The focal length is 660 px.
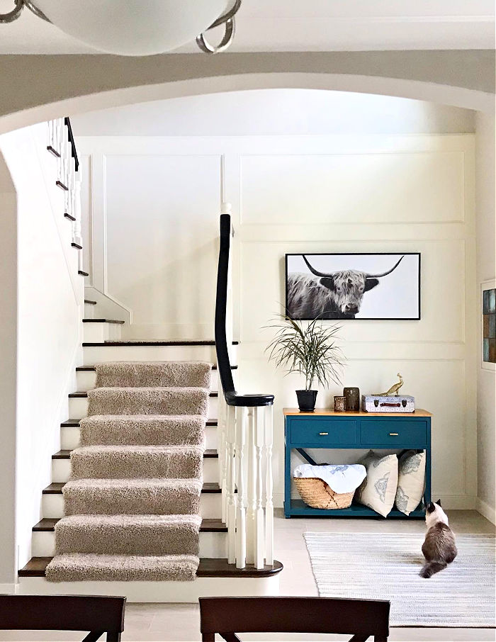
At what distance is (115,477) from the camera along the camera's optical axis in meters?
3.80

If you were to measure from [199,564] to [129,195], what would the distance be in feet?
10.5

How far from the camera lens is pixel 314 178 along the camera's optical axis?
542 cm

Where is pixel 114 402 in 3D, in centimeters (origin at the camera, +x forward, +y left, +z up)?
(422, 86, -52)

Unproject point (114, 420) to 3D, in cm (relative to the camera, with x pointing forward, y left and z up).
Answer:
(403, 82, -61)

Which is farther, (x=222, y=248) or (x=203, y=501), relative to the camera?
(x=222, y=248)

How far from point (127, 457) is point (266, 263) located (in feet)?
7.20

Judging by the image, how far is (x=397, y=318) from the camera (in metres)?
5.31

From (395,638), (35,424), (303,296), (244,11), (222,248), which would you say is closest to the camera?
(244,11)

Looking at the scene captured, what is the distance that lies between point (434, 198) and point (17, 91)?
378 cm

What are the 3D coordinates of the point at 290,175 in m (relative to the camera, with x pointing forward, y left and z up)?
(5.42, -0.35, 1.20)

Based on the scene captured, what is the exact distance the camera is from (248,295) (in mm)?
5398

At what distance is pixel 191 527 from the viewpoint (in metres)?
3.43

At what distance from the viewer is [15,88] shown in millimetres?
2432

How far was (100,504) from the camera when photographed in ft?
11.9

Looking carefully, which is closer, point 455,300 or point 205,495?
point 205,495

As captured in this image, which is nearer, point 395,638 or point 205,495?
point 395,638

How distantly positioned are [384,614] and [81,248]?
3763mm

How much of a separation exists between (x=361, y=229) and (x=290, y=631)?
4262 mm

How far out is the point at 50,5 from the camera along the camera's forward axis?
0.92 metres

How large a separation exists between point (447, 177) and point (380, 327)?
1.34 m

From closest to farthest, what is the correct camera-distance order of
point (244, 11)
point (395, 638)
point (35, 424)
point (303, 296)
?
1. point (244, 11)
2. point (395, 638)
3. point (35, 424)
4. point (303, 296)

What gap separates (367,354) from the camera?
5.34m
